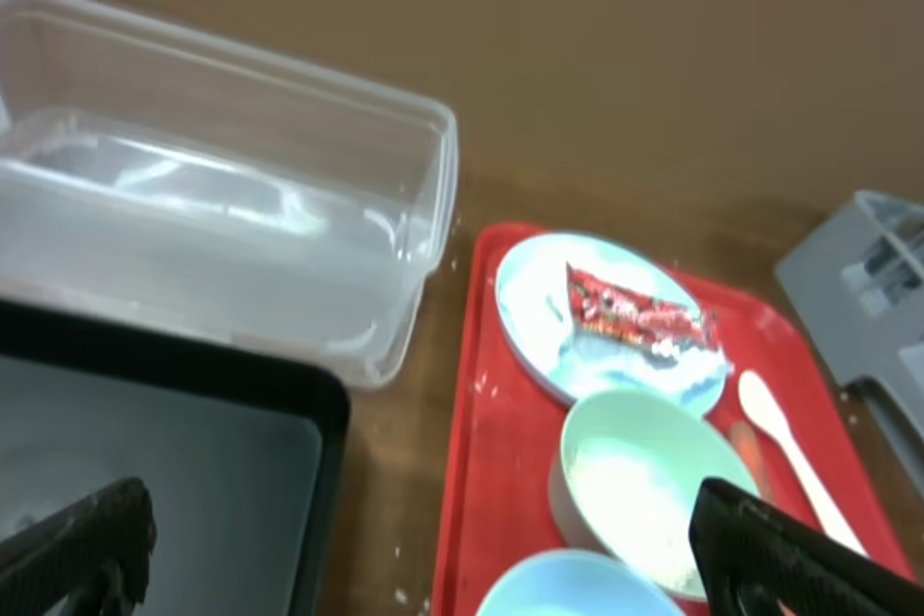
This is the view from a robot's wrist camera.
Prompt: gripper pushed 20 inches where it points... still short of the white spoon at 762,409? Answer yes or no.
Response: no

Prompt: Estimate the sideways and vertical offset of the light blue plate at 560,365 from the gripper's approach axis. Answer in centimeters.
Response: right 9.2 centimeters and down 13.1 centimeters

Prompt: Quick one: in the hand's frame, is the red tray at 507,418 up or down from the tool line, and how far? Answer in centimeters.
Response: down 14.9 centimeters

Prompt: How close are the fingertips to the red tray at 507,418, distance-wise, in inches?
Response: 10.7 inches

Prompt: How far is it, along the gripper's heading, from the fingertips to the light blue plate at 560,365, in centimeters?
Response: 25.6 centimeters

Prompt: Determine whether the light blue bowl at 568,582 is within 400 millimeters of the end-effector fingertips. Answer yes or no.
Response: yes

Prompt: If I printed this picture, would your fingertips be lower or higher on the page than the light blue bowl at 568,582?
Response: higher

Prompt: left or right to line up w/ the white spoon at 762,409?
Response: right

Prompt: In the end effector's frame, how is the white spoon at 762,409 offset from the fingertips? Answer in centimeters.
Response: right 25.1 centimeters, down 17.6 centimeters and forward 26.7 centimeters

